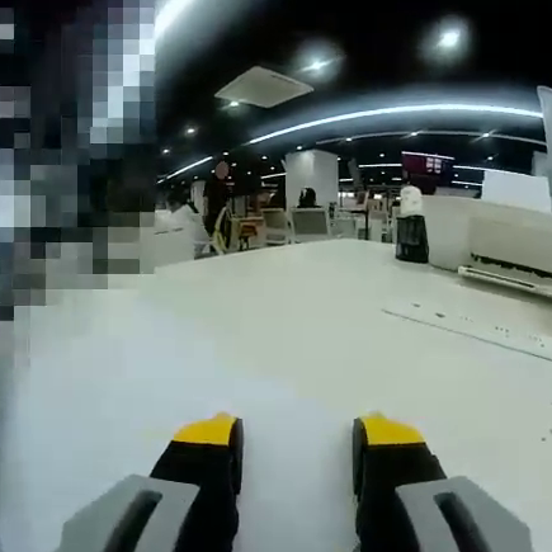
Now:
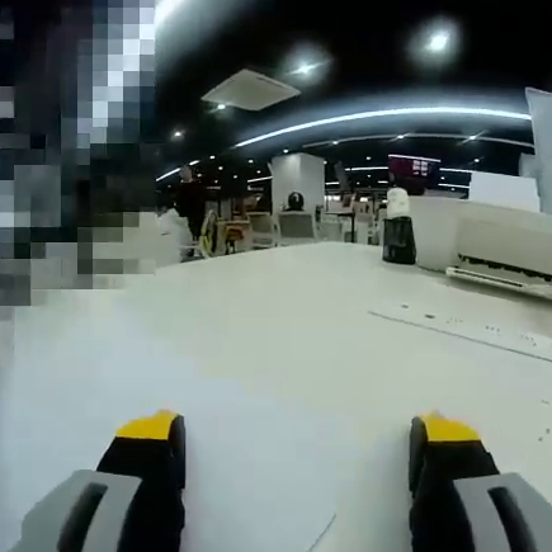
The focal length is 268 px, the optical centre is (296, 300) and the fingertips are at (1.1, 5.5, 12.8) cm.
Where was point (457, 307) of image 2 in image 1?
[468, 307]
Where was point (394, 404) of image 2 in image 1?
[406, 399]
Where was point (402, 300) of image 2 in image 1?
[414, 299]
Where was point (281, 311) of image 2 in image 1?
[298, 308]
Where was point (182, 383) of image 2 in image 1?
[201, 381]
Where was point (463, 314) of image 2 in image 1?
[474, 314]
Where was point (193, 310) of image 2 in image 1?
[211, 307]
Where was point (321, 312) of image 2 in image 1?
[337, 309]
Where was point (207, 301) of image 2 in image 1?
[224, 298]
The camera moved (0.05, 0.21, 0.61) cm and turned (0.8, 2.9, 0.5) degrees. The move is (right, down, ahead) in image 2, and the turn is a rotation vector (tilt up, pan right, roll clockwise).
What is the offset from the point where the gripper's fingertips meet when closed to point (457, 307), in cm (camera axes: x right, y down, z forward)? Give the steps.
In image 1: (468, 307)
Lens distortion: too large to triangulate
Depth ≈ 28.3 cm
Right of the camera ≈ 19.5 cm
Down from the camera ≈ 0.9 cm
From the fingertips = (right, down, depth) − fingertips = (19.5, 0.9, 28.3) − (1.1, 5.5, 12.8) = (18.4, -4.6, 15.5) cm
If I closed now, would that point be between the fingertips? no
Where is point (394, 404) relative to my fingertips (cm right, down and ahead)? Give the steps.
In image 1: (406, 399)
Lens distortion: too large to triangulate
Depth ≈ 13.6 cm
Right of the camera ≈ 5.5 cm
Down from the camera ≈ 5.8 cm
From the fingertips = (right, down, depth) − fingertips = (5.5, 5.8, 13.6) − (1.1, 5.5, 12.8) = (4.4, 0.3, 0.8) cm
If I closed now, would that point be between the fingertips? maybe
